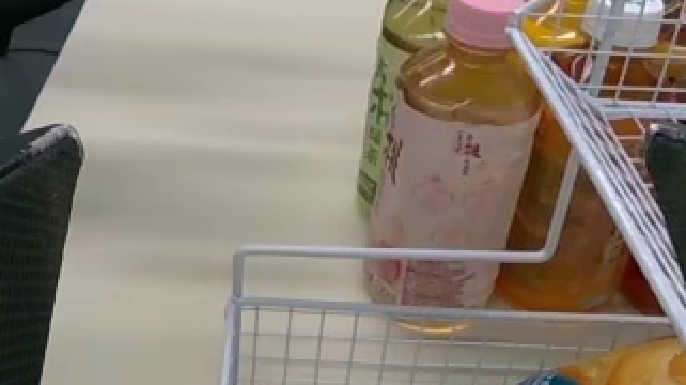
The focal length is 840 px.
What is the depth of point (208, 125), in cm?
51.7
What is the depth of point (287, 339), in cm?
37.0
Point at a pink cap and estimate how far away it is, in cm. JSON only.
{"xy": [484, 5], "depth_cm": 34.0}
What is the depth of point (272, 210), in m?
0.45
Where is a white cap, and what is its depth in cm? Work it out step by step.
Position in the image: (640, 35)
Endpoints: (586, 9), (662, 24)
Apparent size = sqrt((662 - 586)^2 + (24 - 9)^2) = 77 px
True size: about 3.1 cm
Depth = focal length * true size / apparent size = 840 * 3.1 / 77 = 33.8 cm
